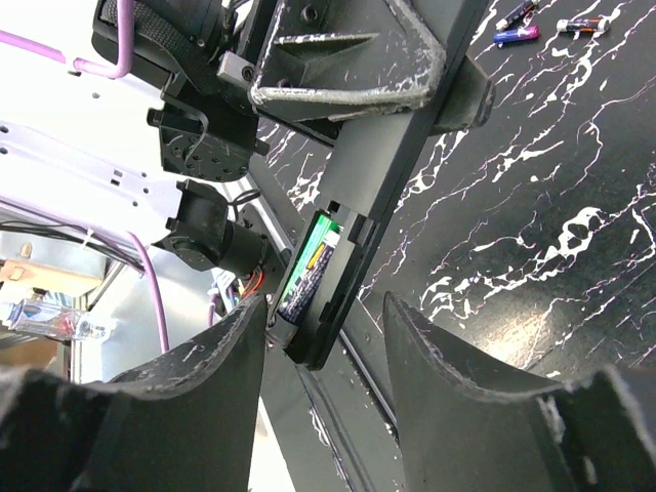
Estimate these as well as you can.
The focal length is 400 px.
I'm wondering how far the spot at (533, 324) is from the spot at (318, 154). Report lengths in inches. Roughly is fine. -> 14 inches
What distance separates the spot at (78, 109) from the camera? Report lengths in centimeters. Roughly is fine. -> 28 centimeters
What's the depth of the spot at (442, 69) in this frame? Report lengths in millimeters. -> 103 millimeters
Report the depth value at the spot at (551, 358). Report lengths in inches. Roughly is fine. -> 11 inches
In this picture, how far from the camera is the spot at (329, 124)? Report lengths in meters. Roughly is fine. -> 0.17 meters
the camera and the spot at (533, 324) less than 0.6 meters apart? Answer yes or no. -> yes
